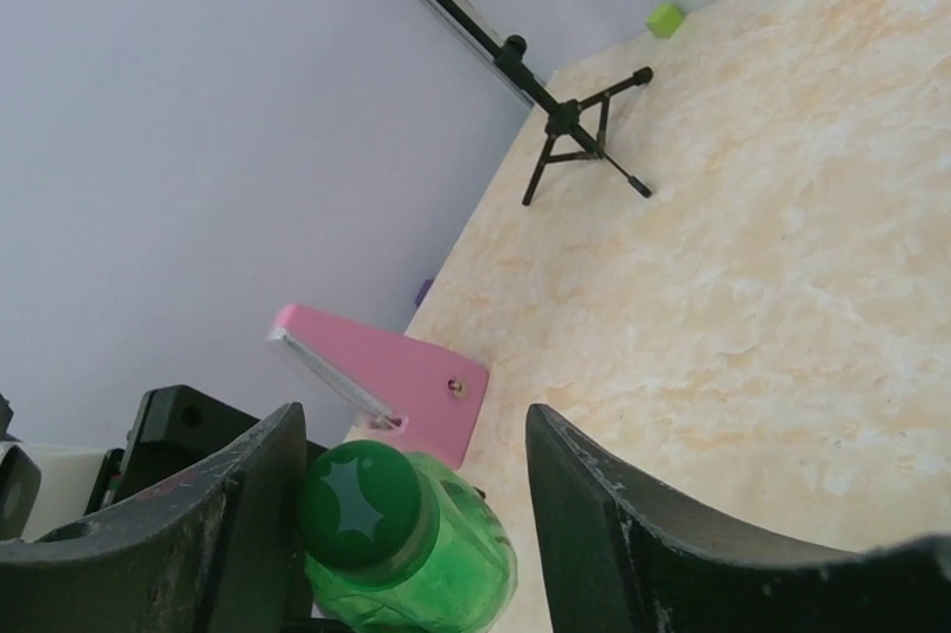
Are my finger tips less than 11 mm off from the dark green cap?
No.
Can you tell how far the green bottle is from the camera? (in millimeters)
126 mm.
